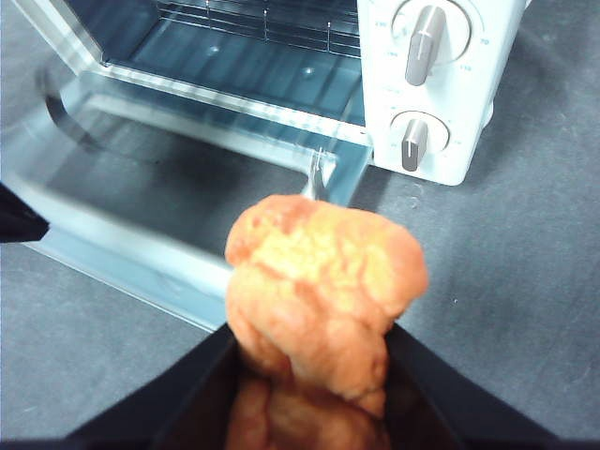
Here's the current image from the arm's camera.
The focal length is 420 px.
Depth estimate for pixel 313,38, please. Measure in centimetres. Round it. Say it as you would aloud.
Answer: Forty centimetres.
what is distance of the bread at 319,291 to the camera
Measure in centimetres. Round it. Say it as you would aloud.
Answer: Nine centimetres.
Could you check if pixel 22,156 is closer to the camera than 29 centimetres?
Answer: No.
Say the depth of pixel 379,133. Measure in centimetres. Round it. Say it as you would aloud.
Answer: Twenty-eight centimetres.
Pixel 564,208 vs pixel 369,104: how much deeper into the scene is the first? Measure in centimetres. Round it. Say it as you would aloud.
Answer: Five centimetres.
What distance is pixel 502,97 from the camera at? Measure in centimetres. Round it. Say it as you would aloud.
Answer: Thirty-six centimetres.
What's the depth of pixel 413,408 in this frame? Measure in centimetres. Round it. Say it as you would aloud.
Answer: Nine centimetres.
